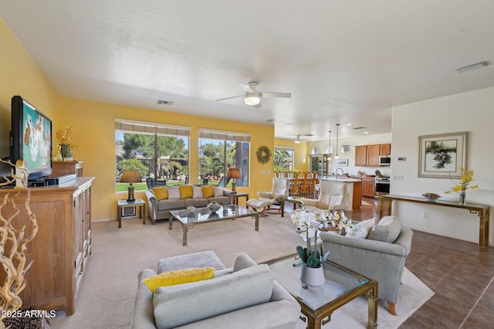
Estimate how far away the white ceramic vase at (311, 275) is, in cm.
167.0
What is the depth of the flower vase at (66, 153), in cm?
336.3
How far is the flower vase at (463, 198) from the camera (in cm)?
377.7
